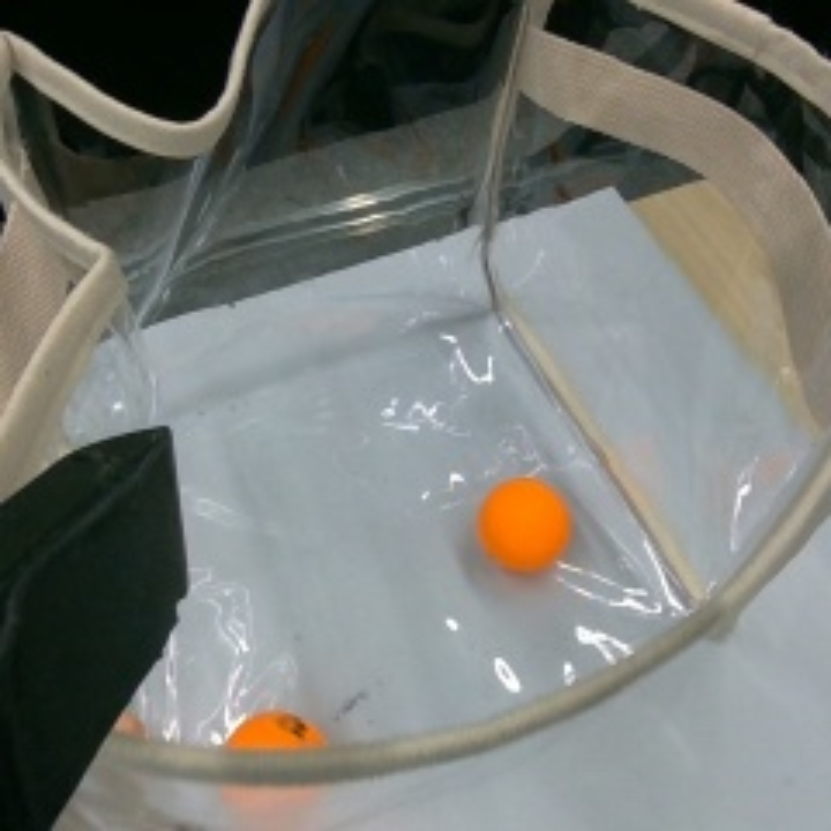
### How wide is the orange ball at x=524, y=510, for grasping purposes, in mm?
39 millimetres

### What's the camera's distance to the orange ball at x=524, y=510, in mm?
327 millimetres

